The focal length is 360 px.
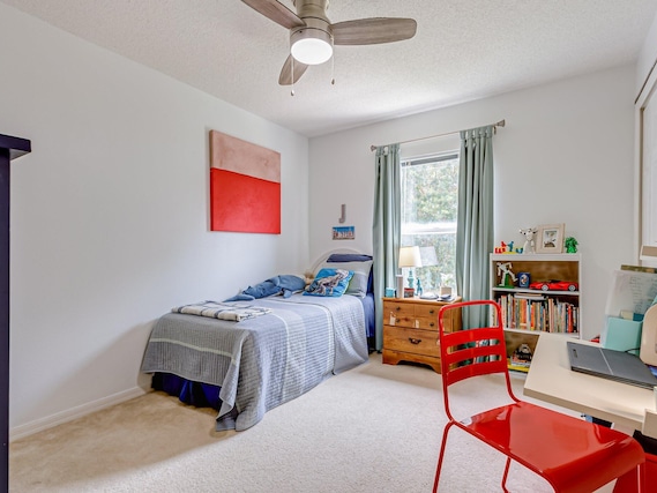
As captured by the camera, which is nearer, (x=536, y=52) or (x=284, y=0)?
(x=284, y=0)

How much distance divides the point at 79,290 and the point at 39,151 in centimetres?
94

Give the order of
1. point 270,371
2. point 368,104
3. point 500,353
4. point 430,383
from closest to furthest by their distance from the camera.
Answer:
point 500,353, point 270,371, point 430,383, point 368,104

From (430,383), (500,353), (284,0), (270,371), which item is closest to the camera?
(500,353)

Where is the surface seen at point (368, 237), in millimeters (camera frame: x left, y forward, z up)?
(-474, 4134, 107)

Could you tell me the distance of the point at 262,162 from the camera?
391 centimetres

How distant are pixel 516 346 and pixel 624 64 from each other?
2495 millimetres

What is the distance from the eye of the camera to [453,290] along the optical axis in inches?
140

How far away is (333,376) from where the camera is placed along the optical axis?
123 inches

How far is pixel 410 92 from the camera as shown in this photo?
3.29 meters

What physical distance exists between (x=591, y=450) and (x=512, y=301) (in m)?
2.07

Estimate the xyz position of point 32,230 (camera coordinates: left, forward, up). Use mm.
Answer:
(1868, 2302, 102)

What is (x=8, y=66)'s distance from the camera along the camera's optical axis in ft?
7.24

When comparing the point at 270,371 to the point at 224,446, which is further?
the point at 270,371

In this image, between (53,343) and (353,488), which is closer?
(353,488)

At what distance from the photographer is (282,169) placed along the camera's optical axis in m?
4.26

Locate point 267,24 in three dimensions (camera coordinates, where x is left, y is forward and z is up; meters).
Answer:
(0.39, 2.28, 1.41)

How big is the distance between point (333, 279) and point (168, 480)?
90.6 inches

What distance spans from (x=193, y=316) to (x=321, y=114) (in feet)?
8.03

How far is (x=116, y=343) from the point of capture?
2.72 metres

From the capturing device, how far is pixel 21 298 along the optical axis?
2248mm

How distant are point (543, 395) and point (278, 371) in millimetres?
1908

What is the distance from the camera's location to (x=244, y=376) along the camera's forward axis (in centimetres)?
236
